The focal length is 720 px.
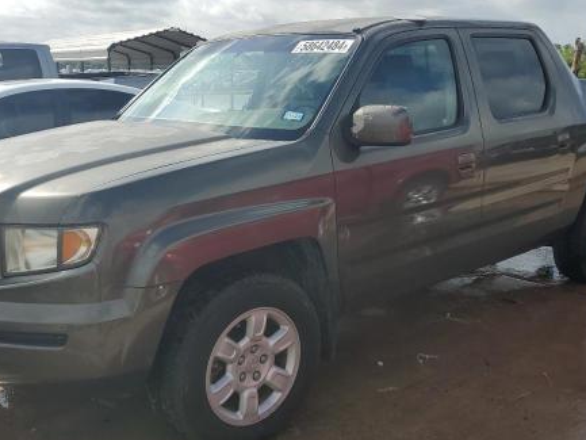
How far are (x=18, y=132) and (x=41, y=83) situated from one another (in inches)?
23.0

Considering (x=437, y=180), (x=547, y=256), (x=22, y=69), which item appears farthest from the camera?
(x=22, y=69)

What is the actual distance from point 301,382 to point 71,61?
16.4 meters

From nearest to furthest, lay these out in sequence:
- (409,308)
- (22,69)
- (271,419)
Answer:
(271,419), (409,308), (22,69)

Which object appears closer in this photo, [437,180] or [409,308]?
[437,180]

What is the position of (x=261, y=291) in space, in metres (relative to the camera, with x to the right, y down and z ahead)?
(-0.13, 0.30, 2.98)

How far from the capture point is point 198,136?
341 cm

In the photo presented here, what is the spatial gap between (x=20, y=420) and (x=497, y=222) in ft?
9.28

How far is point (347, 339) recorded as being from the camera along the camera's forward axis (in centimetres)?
446

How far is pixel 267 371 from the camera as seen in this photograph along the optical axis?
313 centimetres

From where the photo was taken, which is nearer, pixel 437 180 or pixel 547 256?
pixel 437 180

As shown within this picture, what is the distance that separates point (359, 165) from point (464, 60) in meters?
1.16

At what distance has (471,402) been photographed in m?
3.59

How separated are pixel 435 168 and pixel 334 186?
2.38 ft

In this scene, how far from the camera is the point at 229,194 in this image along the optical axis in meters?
2.91

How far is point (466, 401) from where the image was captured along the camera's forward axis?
11.8 ft

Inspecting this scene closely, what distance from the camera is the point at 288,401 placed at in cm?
321

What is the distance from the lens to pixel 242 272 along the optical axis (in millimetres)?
3027

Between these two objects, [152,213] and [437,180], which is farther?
[437,180]

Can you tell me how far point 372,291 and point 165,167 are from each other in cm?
132

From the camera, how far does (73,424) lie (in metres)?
3.36

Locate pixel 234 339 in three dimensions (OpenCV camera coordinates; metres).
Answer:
(-0.25, 0.51, 3.05)

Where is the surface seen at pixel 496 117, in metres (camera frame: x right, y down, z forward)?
(1.16, -0.59, 4.17)
